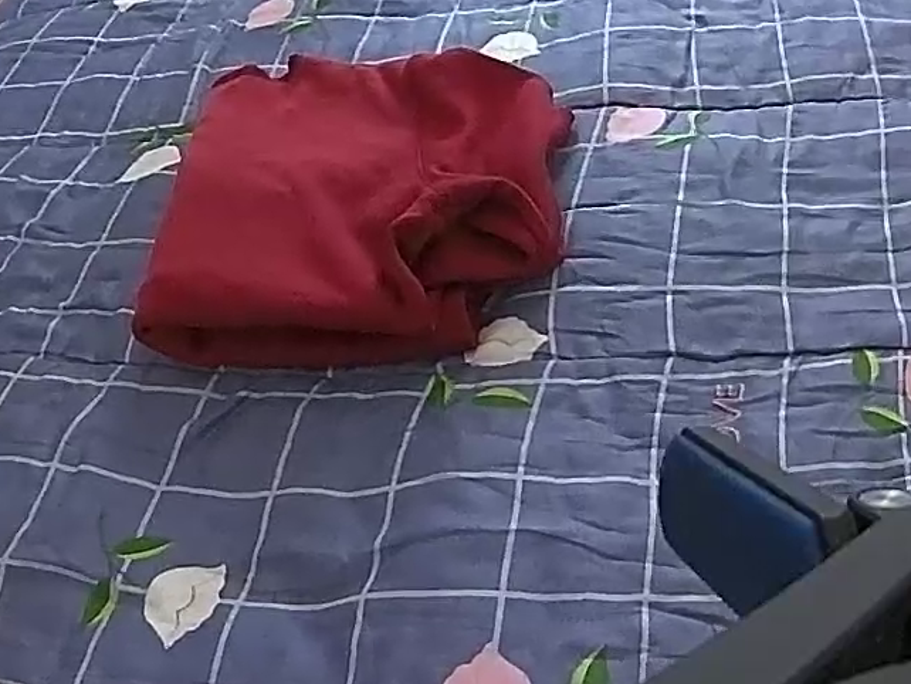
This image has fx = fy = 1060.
Question: I need the width of the red garment at (349, 212).
Answer: ~241 mm

Question: Say how far the red garment at (349, 212) is from the bedspread at (837, 230).
Answer: ~298 mm

Question: Depth to the red garment at (349, 212), please.
Answer: ~636 mm

Question: How far is the bedspread at (837, 230) from me, looking through this camera?
Answer: ~580 mm

